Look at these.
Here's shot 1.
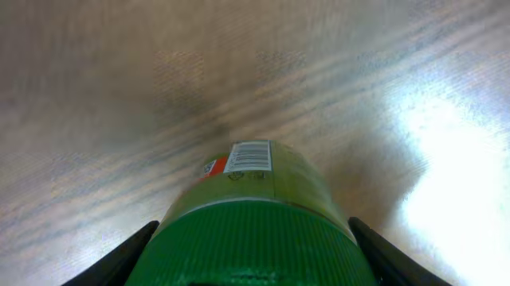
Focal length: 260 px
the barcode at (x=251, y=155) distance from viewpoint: 0.102 meters
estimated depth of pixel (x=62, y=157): 0.158 meters
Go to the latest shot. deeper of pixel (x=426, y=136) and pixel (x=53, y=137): Pixel (x=426, y=136)
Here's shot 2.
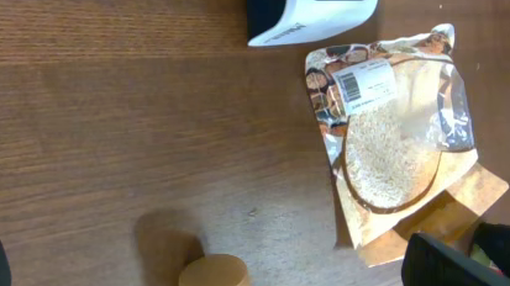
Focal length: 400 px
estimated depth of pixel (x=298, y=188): 0.356 meters
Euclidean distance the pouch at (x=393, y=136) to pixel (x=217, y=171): 0.168 meters
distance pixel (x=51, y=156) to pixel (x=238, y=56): 0.153 meters
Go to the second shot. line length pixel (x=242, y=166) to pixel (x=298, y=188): 0.064 meters
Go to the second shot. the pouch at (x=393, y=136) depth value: 0.372 meters
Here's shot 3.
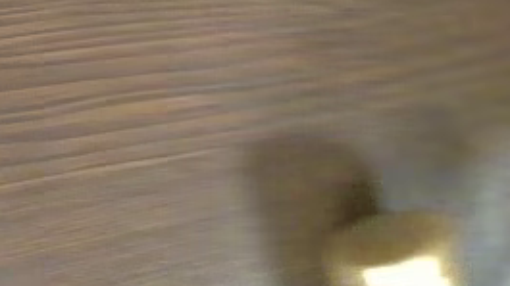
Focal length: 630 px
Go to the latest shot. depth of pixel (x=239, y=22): 0.242 meters
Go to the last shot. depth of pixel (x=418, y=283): 0.219 meters
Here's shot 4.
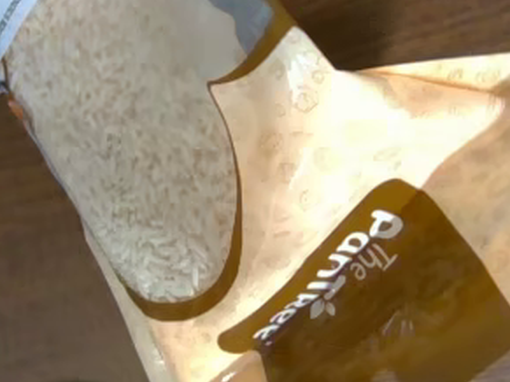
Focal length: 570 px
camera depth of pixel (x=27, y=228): 0.207 meters
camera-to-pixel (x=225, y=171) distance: 0.144 meters
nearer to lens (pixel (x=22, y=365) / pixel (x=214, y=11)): Pixel (x=214, y=11)
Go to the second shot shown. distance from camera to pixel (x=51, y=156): 0.228 meters
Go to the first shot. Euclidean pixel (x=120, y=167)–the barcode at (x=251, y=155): 0.106 meters
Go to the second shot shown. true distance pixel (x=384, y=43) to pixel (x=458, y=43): 0.161 meters
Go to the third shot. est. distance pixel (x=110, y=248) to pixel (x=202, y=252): 0.035 meters
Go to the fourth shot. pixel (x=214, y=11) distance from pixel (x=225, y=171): 0.038 meters
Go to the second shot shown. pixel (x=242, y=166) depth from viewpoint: 0.317 meters
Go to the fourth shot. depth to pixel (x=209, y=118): 0.141 meters
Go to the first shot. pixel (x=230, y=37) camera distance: 0.144 meters
